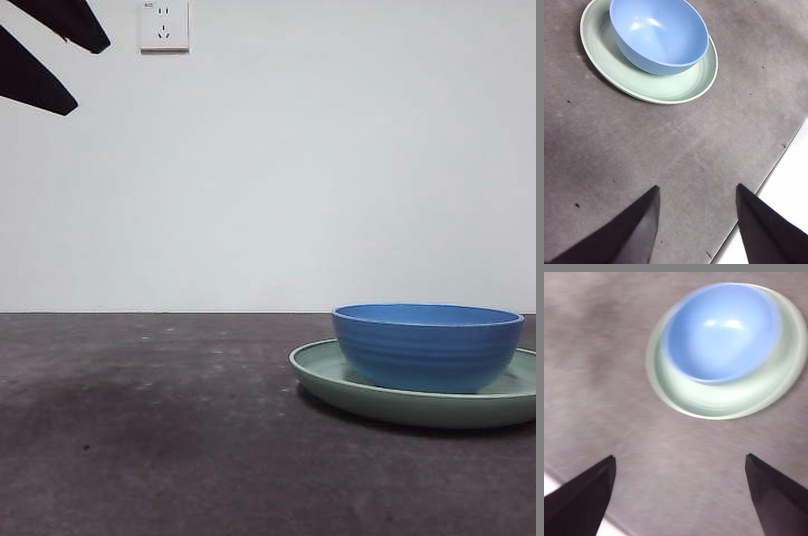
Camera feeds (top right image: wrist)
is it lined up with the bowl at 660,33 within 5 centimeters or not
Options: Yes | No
No
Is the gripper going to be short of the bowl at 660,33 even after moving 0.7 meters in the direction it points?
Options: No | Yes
No
